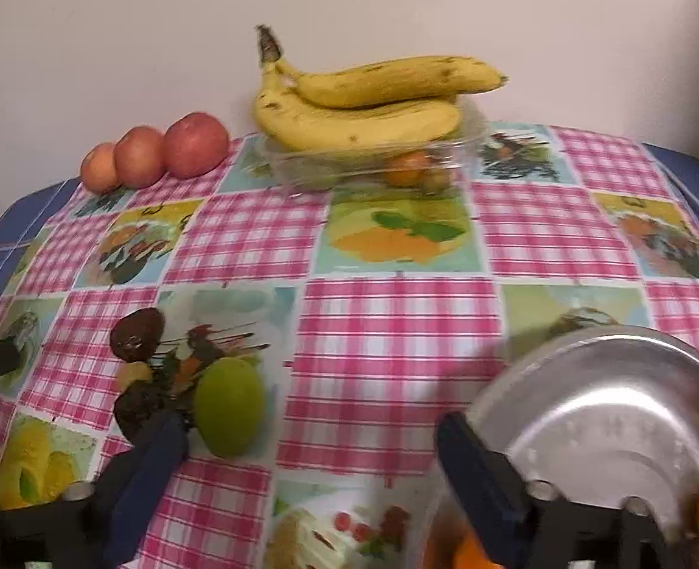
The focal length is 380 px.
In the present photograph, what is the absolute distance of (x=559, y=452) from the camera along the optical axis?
161mm

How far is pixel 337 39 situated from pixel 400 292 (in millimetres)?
296

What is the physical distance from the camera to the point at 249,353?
0.734ft

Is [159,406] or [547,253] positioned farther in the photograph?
[547,253]

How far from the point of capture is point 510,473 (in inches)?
3.05

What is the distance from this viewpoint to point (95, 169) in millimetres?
384

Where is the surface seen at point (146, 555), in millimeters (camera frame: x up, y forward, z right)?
(-150, 144, -109)

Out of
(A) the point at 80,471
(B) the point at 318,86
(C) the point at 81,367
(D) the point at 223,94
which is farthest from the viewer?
(D) the point at 223,94

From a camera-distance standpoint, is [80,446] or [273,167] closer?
[80,446]

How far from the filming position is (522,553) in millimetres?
55

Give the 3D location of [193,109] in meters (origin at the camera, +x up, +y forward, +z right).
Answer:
(0.233, 0.421, -0.196)

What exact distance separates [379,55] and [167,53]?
25.7 centimetres

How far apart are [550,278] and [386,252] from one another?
116mm

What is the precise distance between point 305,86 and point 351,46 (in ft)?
0.385

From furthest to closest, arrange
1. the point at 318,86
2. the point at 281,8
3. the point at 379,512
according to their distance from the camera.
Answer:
the point at 281,8 → the point at 318,86 → the point at 379,512

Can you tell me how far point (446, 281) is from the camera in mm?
234

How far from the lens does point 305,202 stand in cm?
31.9

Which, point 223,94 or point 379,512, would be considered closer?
point 379,512

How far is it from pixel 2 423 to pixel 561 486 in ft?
1.369

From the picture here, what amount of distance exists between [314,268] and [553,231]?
183mm

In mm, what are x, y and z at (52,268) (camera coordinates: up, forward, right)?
(26, 323, -330)

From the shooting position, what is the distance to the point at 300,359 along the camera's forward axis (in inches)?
8.50

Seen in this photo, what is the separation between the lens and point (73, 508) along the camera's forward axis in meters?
0.053
